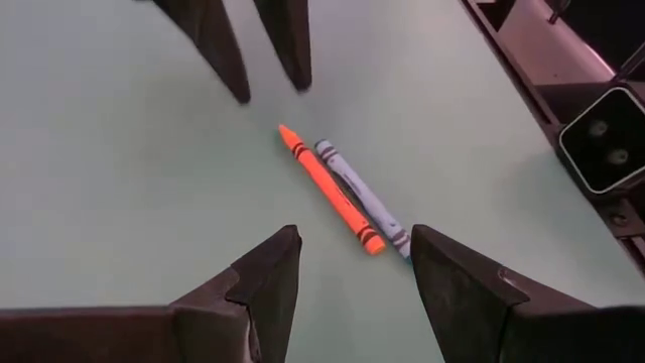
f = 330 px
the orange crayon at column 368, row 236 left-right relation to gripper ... right
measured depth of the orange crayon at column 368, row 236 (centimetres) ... 16
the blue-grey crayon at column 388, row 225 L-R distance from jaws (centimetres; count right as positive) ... 2
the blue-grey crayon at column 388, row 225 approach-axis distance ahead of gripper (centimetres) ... 5
